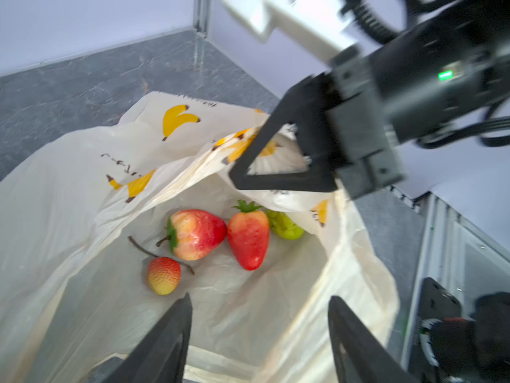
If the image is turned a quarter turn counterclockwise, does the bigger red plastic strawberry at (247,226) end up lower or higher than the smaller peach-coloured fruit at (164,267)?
Higher.
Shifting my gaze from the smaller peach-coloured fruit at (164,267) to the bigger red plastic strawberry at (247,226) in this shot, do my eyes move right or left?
Right.
